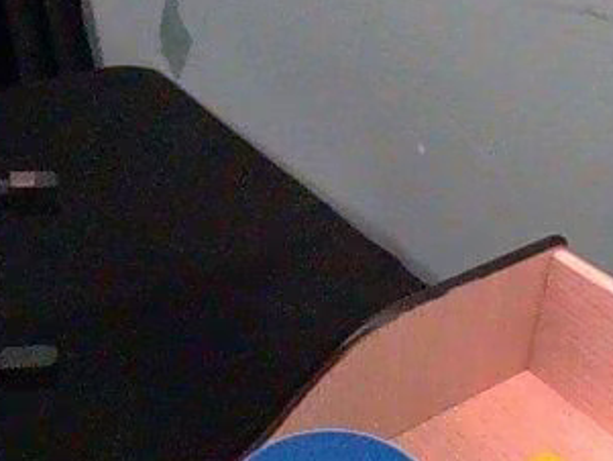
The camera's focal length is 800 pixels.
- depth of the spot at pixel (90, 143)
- 65.7cm.
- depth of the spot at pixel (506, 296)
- 26.9cm.
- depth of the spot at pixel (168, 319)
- 46.4cm.
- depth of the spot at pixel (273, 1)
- 56.2cm.
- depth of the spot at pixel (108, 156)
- 63.6cm.
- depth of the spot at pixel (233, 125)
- 68.4cm.
